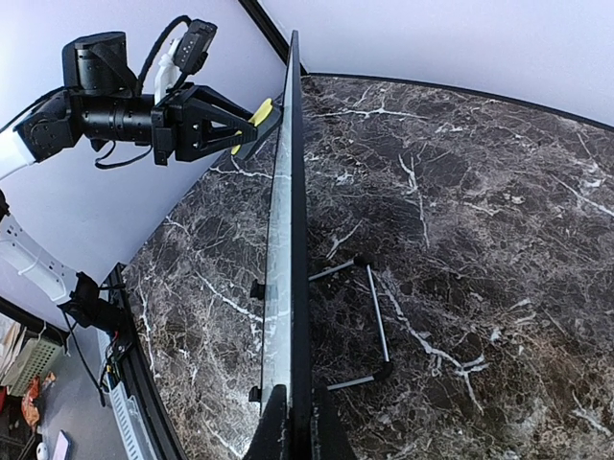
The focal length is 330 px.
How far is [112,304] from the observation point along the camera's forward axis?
61.4 centimetres

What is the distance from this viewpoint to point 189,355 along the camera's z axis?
18.41 inches

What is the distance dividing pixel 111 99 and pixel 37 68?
449mm

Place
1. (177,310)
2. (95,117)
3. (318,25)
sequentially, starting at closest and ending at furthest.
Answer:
(95,117) → (177,310) → (318,25)

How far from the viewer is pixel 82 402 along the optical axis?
547 millimetres

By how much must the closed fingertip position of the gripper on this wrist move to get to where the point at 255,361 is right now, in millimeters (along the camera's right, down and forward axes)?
(-56, 118, 308)

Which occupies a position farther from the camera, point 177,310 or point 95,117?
point 177,310

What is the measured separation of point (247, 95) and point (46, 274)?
642 mm

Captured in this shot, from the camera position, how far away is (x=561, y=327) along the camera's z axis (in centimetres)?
23.4

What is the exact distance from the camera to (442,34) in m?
0.434

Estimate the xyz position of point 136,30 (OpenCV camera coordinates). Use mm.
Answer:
(-368, -456, 588)

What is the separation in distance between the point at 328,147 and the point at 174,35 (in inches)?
18.44

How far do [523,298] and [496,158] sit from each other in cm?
19.5

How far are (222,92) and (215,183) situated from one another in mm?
250

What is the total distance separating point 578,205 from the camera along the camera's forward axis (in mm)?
279

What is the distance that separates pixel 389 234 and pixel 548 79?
33.9cm

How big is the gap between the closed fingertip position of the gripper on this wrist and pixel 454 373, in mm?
249

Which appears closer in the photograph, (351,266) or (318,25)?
(351,266)

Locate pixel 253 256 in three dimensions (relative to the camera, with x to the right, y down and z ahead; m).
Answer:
(-0.071, 0.040, 0.516)

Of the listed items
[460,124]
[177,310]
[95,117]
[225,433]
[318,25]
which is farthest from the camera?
[318,25]

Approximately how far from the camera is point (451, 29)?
41.3cm

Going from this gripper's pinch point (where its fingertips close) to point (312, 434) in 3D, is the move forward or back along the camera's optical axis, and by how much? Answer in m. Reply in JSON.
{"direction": "back", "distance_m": 0.026}

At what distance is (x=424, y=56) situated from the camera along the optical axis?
1.665 ft

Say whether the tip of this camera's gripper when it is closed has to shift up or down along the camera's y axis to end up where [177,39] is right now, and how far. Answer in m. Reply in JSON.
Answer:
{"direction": "up", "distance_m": 0.234}

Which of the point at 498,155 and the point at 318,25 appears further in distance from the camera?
the point at 318,25

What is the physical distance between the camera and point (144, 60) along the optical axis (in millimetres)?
630

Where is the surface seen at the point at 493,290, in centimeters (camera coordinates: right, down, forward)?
(20.1, 6.2, 29.5)
